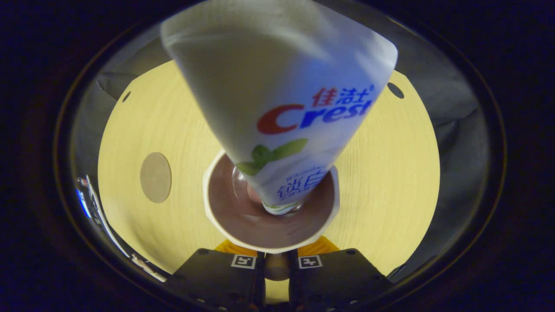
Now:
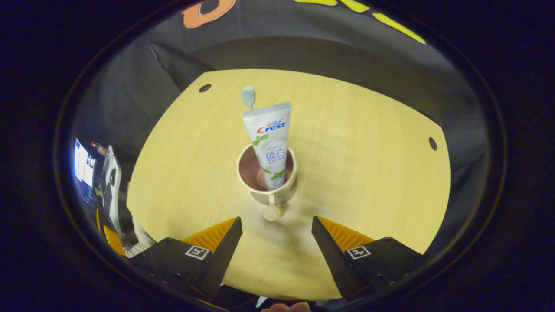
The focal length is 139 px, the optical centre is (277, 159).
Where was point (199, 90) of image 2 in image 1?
[123, 100]
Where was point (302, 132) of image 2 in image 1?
[184, 114]
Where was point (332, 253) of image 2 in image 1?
on the gripper
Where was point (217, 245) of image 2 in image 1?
on the gripper
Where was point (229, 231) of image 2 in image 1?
on the gripper
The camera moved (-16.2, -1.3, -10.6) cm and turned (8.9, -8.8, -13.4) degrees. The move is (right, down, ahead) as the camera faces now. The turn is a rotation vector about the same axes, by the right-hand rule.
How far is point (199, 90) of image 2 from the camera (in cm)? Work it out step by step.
Same point in image 1: (123, 100)
Lens distortion: too large to triangulate
Depth ≈ 42.4 cm
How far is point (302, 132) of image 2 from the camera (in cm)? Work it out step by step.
Same point in image 1: (184, 114)
Lens distortion: too large to triangulate
Depth ≈ 31.9 cm
